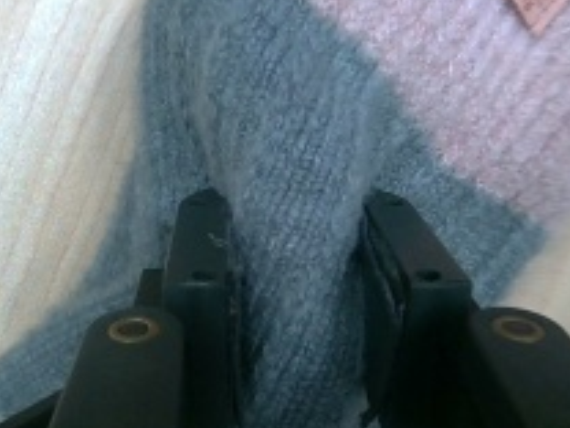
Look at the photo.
<question>Is the point at <554, 72> less than 60 millimetres from the camera? Answer yes or no.</question>
<answer>no</answer>
<question>Checking: how far is the point at <456, 226> from my camera right now in mm?</question>
<answer>117</answer>
<question>Estimate the camera's range to the point at <146, 198>. Use mm.</question>
<answer>109</answer>
<question>So is the point at <239, 207> further from the camera than 50 millimetres, would you say? Answer yes or no.</question>
<answer>yes</answer>
